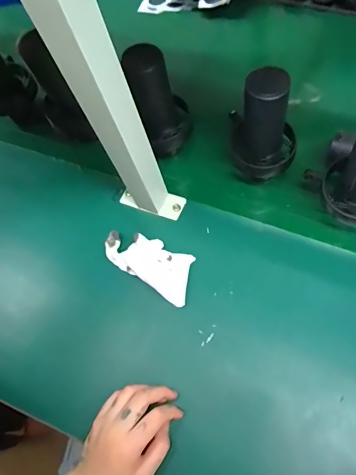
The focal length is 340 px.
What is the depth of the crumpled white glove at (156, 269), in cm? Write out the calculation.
Edge pixels: (104, 243), (187, 283)
Actual span ≈ 13.1 cm
Apparent span = √((187 − 104)² + (283 − 243)²) = 92 px
Distance from the camera = focal length × actual span ÷ apparent span = 340 × 13.1 ÷ 92 = 48.4 cm
